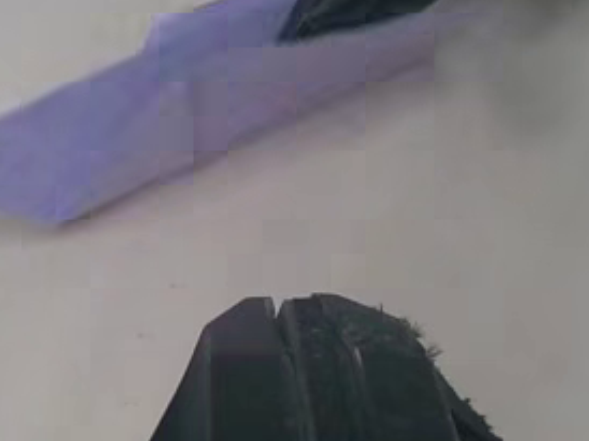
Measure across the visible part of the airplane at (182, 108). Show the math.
Real size: about 3.6 cm
Edge pixels: (148, 35), (207, 160)
Apparent size = sqrt((207 - 148)^2 + (160 - 35)^2) = 138 px
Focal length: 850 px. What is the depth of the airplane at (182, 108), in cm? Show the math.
Depth = focal length * real size / apparent size = 850 * 3.6 / 138 = 22.2 cm
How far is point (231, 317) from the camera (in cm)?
8.5
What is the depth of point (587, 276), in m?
0.182
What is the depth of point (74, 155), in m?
0.211
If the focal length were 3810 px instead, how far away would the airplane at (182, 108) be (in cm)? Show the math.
Depth = focal length * real size / apparent size = 3810 * 3.6 / 138 = 99.4 cm
